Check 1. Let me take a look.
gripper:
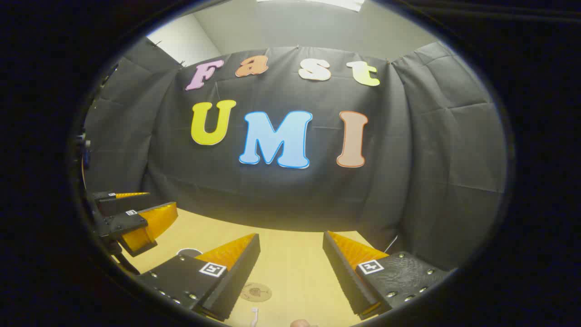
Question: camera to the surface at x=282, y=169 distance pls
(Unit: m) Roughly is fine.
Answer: 0.70

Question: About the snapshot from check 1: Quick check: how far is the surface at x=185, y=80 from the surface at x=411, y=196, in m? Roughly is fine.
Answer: 1.74

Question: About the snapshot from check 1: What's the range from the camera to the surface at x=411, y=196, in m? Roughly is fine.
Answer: 0.53

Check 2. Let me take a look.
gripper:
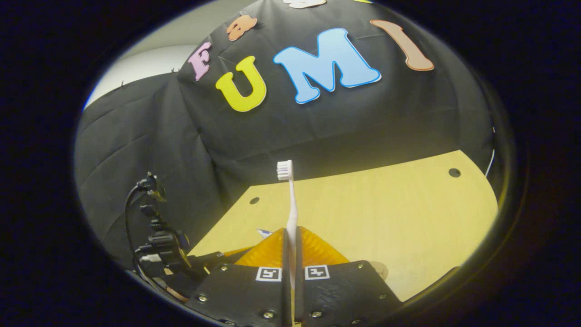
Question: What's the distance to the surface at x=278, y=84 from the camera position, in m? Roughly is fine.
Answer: 0.53

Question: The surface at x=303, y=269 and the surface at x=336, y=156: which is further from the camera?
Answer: surface at x=336, y=156

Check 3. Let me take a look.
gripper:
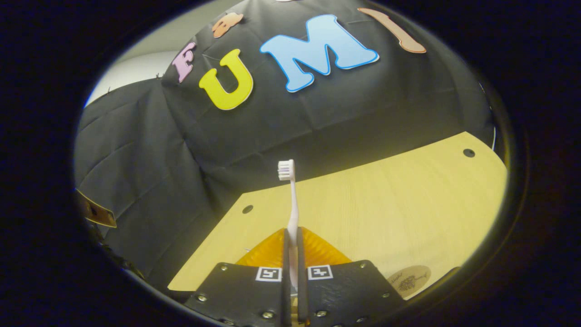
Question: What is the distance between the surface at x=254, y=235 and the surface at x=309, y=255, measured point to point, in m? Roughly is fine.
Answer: 0.36

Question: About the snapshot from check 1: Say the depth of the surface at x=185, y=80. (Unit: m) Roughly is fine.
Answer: 0.72

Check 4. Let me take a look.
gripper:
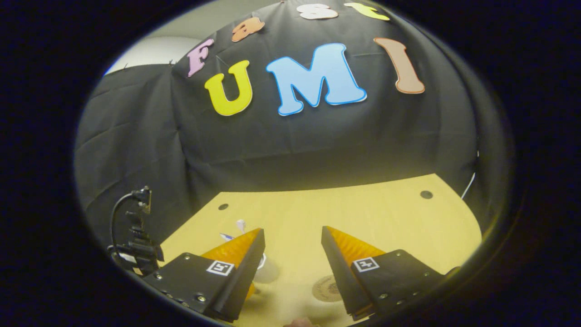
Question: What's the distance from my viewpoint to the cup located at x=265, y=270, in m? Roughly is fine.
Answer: 0.27

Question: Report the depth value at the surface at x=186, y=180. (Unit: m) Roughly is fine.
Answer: 0.85

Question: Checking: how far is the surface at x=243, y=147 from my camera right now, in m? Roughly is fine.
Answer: 0.70

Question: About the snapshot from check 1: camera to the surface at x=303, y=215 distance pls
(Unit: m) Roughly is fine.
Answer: 0.70

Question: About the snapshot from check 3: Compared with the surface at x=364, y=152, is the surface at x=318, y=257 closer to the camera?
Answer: Yes.

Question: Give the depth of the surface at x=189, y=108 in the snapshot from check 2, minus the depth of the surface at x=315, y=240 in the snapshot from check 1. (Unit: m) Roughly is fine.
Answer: 0.21

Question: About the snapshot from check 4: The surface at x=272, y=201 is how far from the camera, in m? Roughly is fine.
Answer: 0.59

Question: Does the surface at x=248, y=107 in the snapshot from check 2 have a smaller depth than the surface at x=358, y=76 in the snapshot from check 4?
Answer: No.

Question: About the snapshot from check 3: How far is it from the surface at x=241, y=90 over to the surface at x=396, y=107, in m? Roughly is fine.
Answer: 0.61

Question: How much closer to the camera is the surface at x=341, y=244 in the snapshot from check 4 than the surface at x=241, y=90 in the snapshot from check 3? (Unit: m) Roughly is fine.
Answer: 0.42

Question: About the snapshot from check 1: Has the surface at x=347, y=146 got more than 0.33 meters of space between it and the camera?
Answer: Yes.

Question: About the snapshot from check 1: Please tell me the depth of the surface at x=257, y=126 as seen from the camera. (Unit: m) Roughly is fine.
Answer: 0.71

